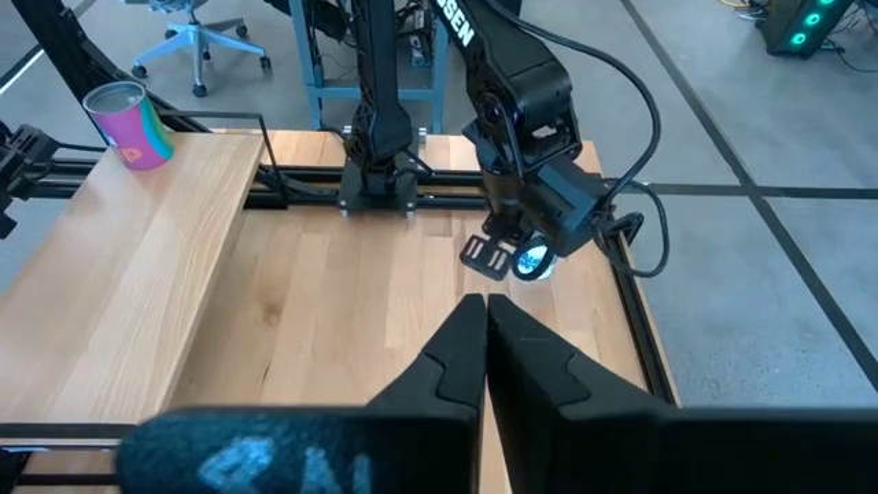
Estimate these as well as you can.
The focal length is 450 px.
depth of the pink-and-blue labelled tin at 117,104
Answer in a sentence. From where the picture was taken, the pink-and-blue labelled tin at 117,104 is about 526 mm away.
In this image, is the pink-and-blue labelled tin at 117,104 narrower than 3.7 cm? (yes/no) no
